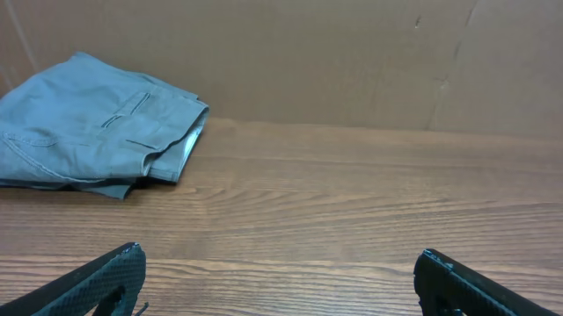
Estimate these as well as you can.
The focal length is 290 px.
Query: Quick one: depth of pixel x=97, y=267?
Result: ~7.3 cm.
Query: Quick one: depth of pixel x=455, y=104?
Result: ~61.4 cm.
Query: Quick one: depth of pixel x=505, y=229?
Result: ~37.0 cm.
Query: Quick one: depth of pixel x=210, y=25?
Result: ~51.9 cm.
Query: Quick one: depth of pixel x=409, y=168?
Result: ~49.0 cm.
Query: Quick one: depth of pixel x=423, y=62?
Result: ~56.6 cm.
